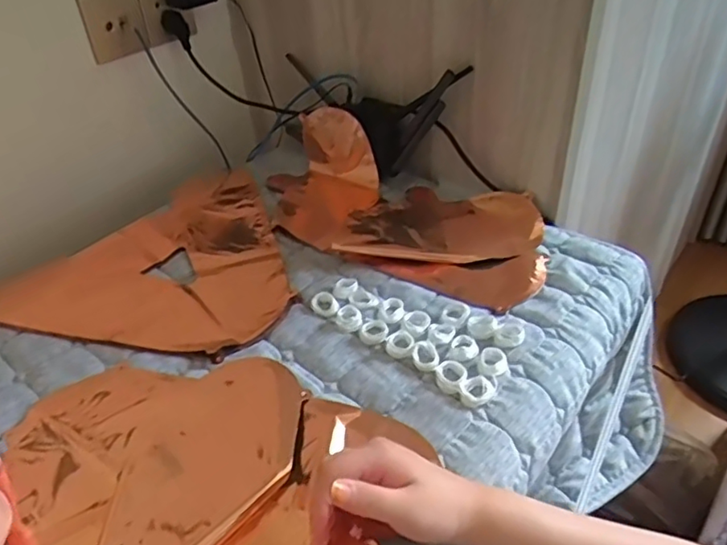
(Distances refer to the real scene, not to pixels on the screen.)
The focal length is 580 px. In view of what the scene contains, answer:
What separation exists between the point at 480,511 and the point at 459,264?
32.2 cm

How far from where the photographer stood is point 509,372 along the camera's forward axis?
56.2cm

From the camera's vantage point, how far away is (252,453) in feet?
1.63

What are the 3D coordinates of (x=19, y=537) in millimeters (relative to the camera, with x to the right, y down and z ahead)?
(-280, 216, 473)

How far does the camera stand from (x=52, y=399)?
57.1cm

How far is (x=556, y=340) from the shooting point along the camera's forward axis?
0.59 m

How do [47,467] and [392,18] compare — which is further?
[392,18]

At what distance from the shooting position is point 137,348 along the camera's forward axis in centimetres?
61.9

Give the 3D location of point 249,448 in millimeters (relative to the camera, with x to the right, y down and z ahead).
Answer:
(-98, 153, 501)

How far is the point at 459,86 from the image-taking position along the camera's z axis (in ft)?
2.33

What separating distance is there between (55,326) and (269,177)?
347 mm

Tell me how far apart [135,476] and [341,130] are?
0.52 m

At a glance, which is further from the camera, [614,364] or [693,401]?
[693,401]

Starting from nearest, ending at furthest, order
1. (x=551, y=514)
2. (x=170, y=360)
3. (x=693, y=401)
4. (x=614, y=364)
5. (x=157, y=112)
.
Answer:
(x=551, y=514) → (x=170, y=360) → (x=614, y=364) → (x=157, y=112) → (x=693, y=401)

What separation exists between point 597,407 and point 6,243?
0.89m

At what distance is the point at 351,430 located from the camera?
51.7cm

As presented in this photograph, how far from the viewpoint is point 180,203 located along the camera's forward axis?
0.81 meters

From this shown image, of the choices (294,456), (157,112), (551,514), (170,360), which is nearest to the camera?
(551,514)

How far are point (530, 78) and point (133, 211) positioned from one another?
642 mm

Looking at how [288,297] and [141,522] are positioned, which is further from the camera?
[288,297]

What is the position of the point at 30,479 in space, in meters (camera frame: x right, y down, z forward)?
(-0.290, 0.181, 0.506)

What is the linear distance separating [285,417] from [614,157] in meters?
0.66

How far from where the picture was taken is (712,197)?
1677 mm
